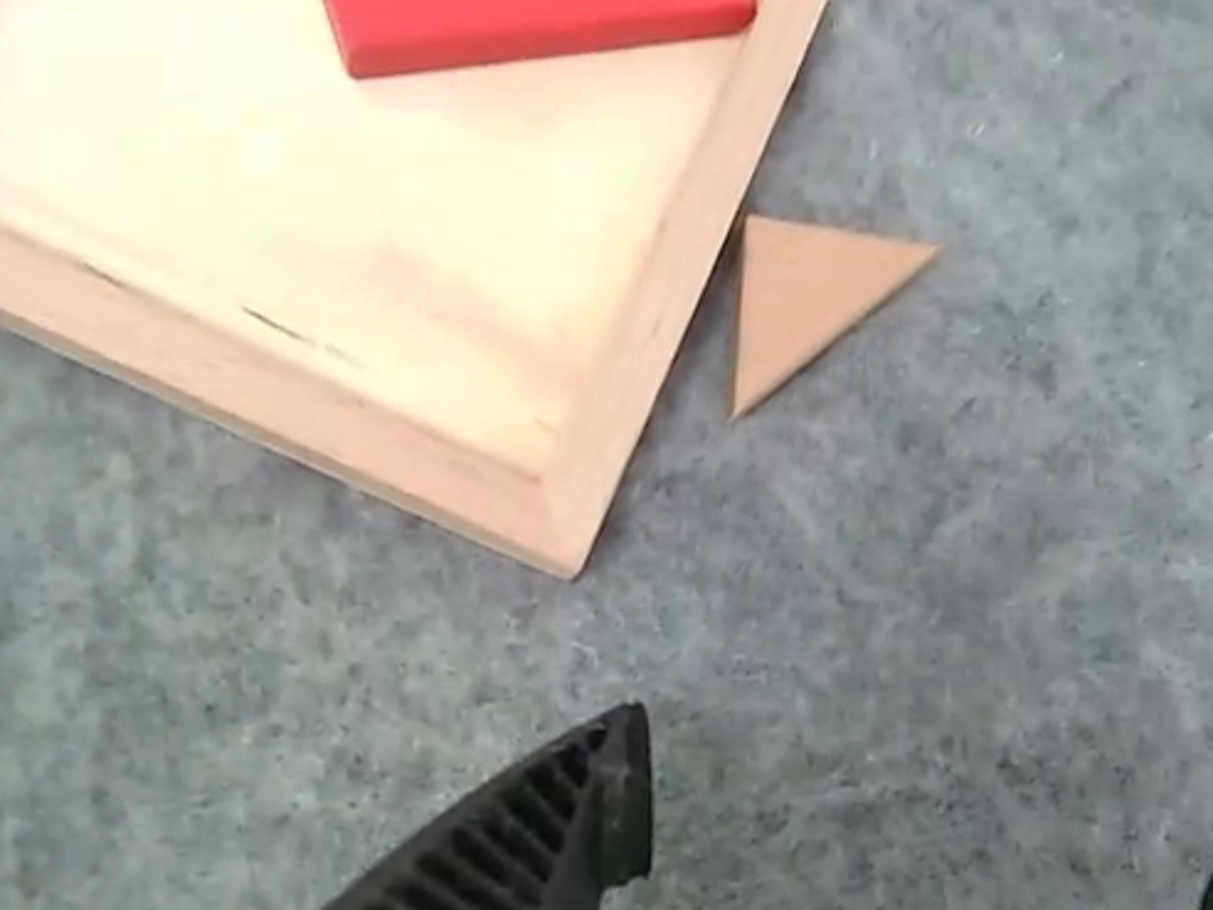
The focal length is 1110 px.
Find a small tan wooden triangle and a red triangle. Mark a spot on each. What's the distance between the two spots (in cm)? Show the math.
Small tan wooden triangle: at (817, 279), depth: about 18.9 cm
Red triangle: at (400, 23), depth: about 16.9 cm
Offset across the image: about 7.3 cm
Depth offset = 18.9 - 16.9 = 2.0 cm
Straight-line distance = sqrt(offset across the image^2 + depth offset^2) = sqrt(7.3^2 + 2.0^2) = 7.6 cm
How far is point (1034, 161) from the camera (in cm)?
21.5
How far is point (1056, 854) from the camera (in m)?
0.195
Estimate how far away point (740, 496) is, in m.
0.186
